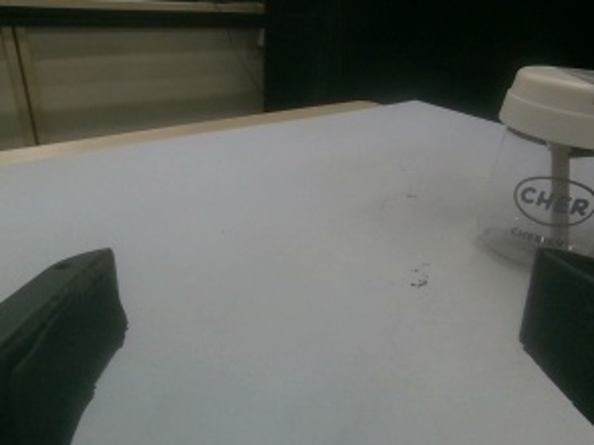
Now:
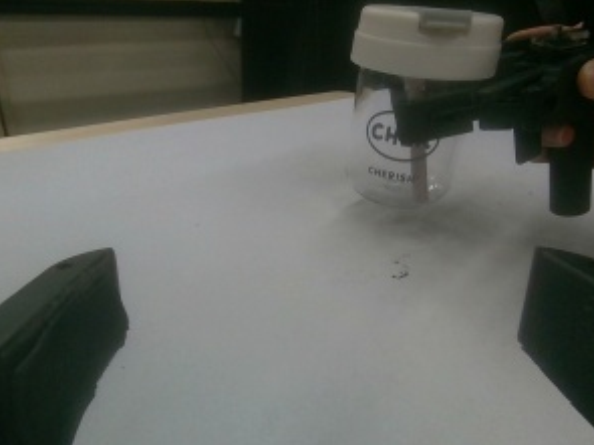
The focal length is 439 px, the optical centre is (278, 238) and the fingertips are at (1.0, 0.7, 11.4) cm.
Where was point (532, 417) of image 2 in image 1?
[546, 422]
